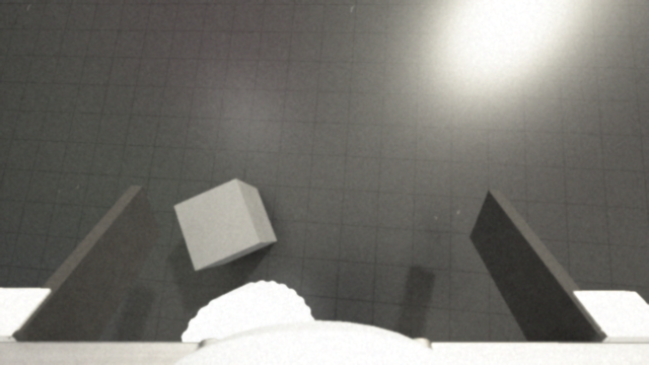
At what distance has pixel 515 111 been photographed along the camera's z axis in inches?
5.36

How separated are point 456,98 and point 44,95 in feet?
0.677

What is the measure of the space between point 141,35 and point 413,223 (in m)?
0.166

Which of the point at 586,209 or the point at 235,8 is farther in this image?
the point at 235,8

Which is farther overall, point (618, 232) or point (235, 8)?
point (235, 8)

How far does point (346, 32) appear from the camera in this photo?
15.0 centimetres

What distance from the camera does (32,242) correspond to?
146 millimetres

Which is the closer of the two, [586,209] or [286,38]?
[586,209]

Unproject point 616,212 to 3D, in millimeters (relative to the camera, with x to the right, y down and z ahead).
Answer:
(119, 12, 126)

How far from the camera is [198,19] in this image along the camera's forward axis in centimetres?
15.8

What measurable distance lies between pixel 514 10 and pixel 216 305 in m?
0.181

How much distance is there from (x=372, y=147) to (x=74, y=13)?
0.176 meters

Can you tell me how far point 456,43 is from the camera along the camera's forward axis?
0.472 feet

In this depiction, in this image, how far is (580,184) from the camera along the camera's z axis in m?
0.129

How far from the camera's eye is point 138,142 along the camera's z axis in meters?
0.150

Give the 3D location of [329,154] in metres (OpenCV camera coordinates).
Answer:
(0.002, -0.013, 0.140)

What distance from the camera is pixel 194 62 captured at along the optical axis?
154mm
